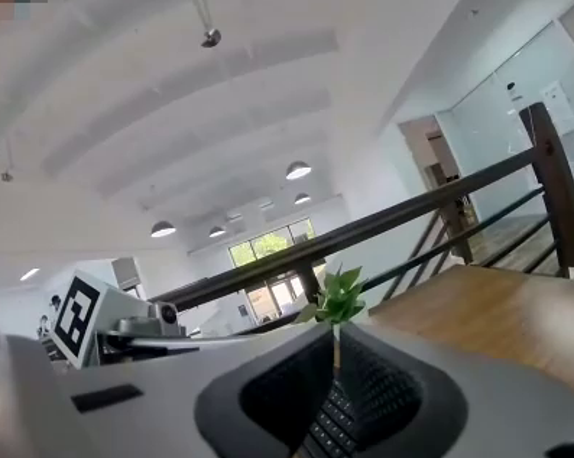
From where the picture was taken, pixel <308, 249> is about 76 centimetres away.
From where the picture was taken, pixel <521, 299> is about 30 centimetres away.
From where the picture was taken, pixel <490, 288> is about 41 centimetres away.
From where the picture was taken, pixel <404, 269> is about 77 centimetres away.
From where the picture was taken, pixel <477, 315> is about 35 centimetres away.
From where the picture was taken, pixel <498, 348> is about 24 centimetres away.
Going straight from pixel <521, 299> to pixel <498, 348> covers 16 centimetres.
